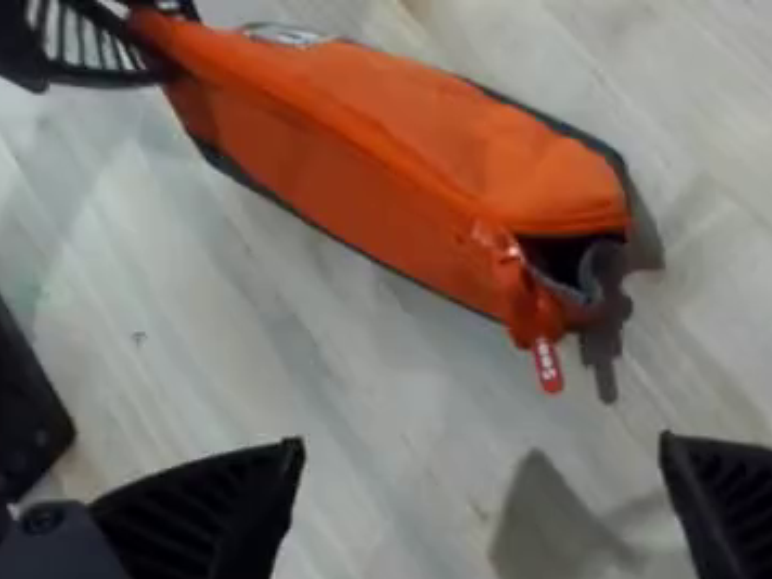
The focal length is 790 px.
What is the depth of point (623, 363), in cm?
33.1
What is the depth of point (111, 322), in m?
0.440
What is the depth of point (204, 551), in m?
0.139
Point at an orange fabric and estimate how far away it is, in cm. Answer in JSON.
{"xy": [406, 161], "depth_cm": 27.6}
